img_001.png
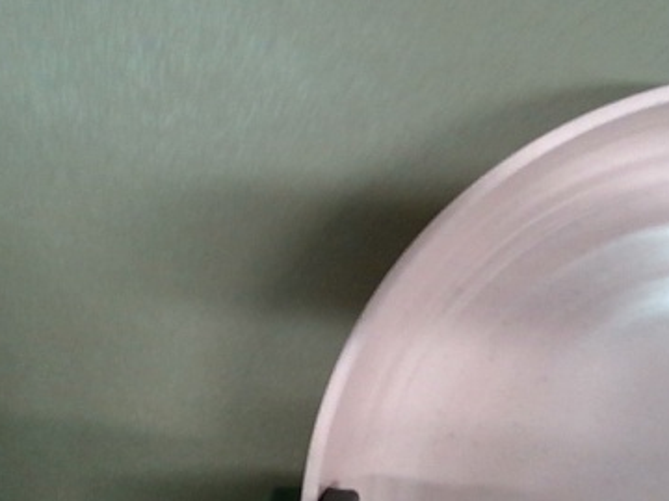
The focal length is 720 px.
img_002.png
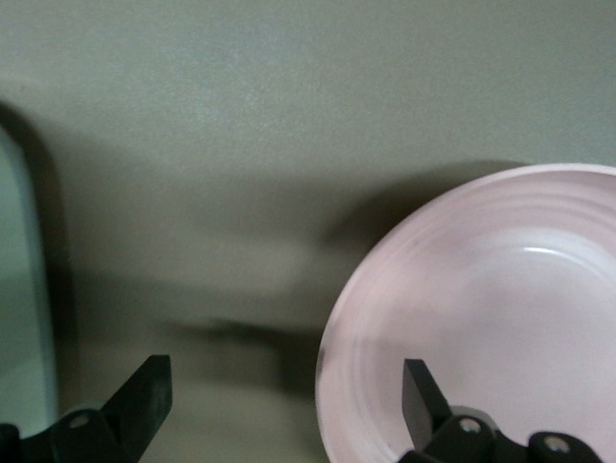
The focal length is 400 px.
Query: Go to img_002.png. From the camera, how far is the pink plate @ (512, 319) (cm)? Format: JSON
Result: {"result_cm": 18.8}
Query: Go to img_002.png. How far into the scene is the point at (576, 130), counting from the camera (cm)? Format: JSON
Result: {"result_cm": 17.5}
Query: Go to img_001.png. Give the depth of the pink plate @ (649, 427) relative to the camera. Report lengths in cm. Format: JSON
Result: {"result_cm": 16.9}
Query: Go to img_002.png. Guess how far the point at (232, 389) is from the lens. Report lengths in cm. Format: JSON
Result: {"result_cm": 20.3}
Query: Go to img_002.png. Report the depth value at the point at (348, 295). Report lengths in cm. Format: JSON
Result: {"result_cm": 17.4}
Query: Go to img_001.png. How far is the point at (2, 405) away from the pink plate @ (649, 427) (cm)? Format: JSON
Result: {"result_cm": 15.7}
